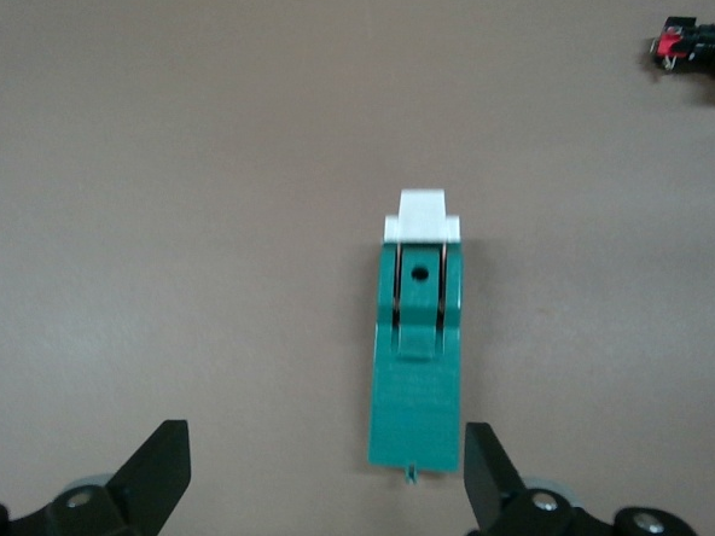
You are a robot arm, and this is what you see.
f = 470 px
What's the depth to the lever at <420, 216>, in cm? 23.5 cm
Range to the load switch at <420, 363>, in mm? 230 mm
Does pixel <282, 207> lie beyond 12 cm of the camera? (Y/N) Y
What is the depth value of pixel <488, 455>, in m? 0.127 m
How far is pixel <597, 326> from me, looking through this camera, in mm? 256 mm
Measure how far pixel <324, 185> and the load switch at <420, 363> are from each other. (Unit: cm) 13.4 cm
